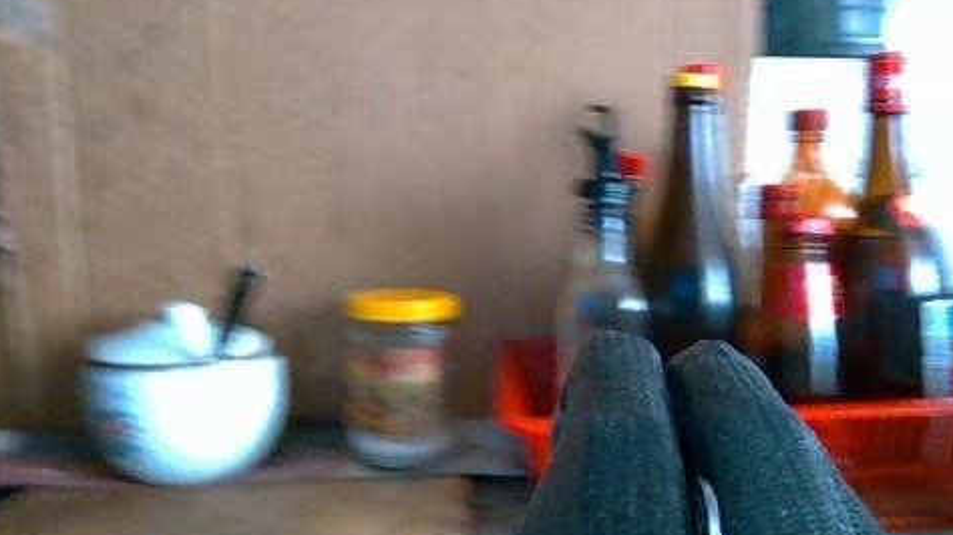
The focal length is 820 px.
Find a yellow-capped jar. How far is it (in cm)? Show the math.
Pixel: (399, 326)
Endpoints: (346, 378), (447, 378)
Apparent span = 447 - 346 = 101 px
Real span ≈ 6.7 cm
Distance = focal length · real span / apparent span = 820 · 6.7 / 101 = 54.4 cm
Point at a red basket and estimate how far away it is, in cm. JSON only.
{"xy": [925, 459], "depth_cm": 46.0}
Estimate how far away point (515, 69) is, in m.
0.615
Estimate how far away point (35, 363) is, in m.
0.605
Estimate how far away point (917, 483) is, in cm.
46.7
